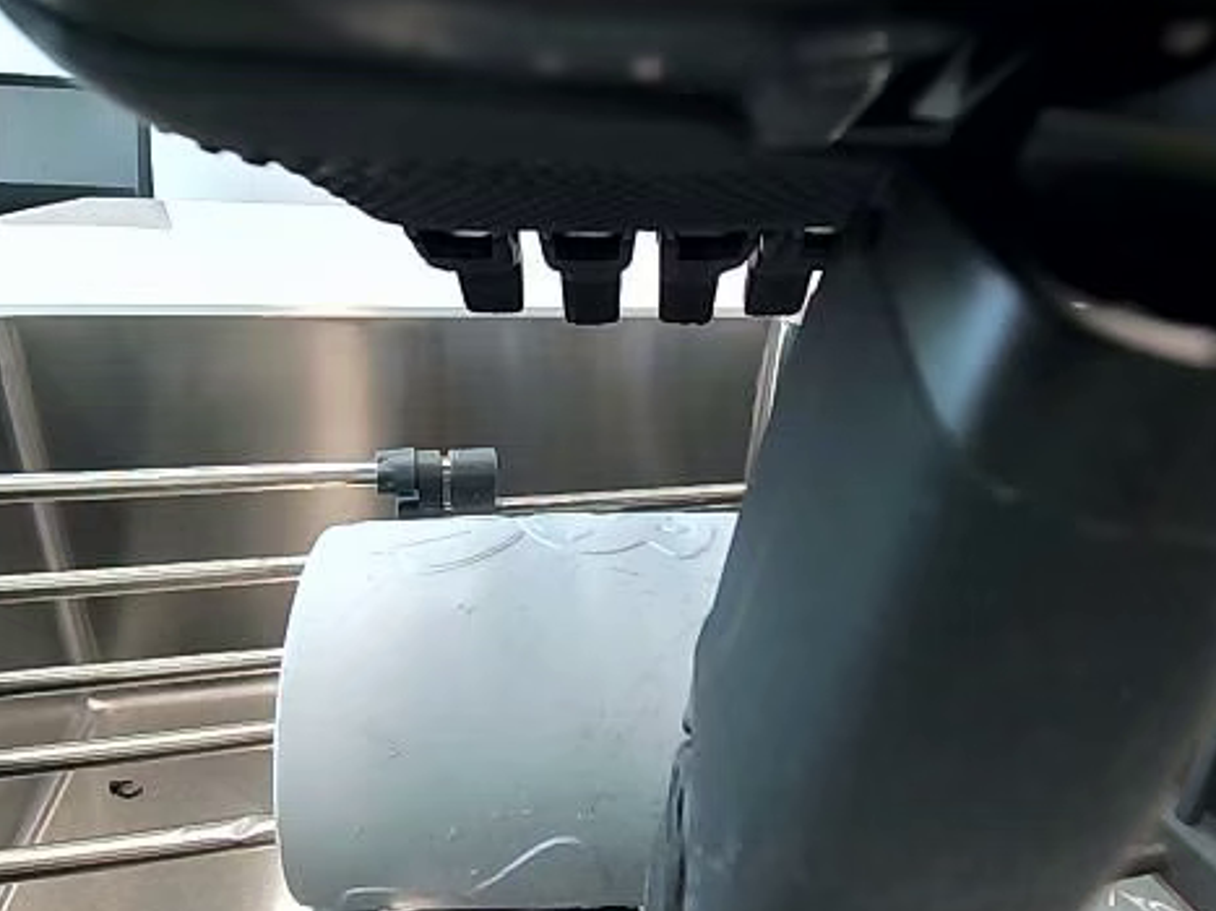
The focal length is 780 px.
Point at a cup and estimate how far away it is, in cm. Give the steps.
Position in the image: (483, 719)
Edge pixels: (503, 519), (503, 907)
Span in pixels = 907 - 519 = 388 px
Real span: about 6.7 cm
Depth = focal length * real span / span in pixels = 780 * 6.7 / 388 = 13.5 cm
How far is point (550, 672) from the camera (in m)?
0.13
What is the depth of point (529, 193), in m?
0.06
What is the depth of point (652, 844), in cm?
12.1
